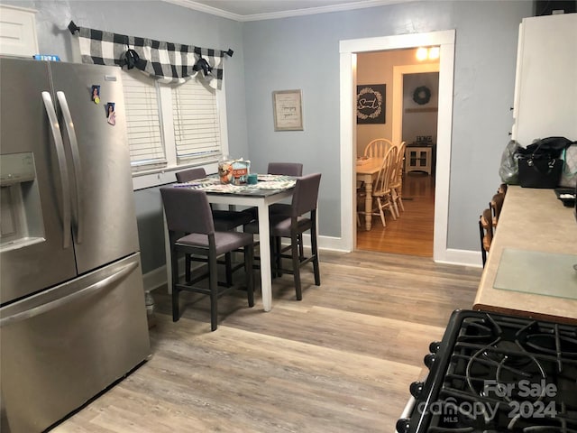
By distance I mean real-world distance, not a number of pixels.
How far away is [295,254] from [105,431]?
1.77m

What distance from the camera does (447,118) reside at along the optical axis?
4000 millimetres

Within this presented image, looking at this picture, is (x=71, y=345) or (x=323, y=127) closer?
(x=71, y=345)

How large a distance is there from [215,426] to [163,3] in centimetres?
326

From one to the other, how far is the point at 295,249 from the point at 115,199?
1472mm

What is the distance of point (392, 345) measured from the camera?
9.33 feet

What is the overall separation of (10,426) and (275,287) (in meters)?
2.20

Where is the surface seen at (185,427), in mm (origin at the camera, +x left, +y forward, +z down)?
(492, 2174, 1004)

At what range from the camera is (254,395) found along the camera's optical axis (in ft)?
7.87

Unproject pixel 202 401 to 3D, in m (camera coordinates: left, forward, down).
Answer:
(0.45, 2.36, 0.96)

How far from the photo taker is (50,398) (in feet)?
7.04

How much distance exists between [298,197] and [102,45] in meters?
1.75

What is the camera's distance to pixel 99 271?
236cm

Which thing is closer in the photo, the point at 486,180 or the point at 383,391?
the point at 383,391

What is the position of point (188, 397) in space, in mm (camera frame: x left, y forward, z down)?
(524, 2398, 951)

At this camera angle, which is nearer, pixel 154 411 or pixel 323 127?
pixel 154 411

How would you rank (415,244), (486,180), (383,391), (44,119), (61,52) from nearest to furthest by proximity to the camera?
(44,119) < (383,391) < (61,52) < (486,180) < (415,244)

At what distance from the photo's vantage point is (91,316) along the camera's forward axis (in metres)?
2.32

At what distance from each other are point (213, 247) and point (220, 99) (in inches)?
80.3

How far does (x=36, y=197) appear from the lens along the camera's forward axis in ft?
6.65

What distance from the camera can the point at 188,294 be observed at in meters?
3.78

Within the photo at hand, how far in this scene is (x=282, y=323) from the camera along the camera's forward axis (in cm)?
319

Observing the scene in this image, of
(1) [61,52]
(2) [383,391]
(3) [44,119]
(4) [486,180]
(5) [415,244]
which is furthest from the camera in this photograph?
(5) [415,244]
